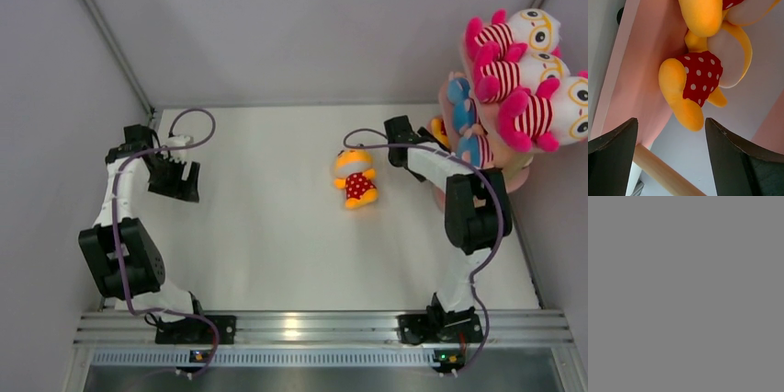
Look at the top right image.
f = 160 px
**Question:** Find: distance between gripper tips and the pink board at pixel (x=646, y=59).
**Answer:** Approx. 7.3 centimeters

**Question:** Nearer to the end effector: the pale wooden post at pixel (x=663, y=173) or the shelved polka-dot doll at pixel (x=702, y=77)?
**Answer:** The shelved polka-dot doll

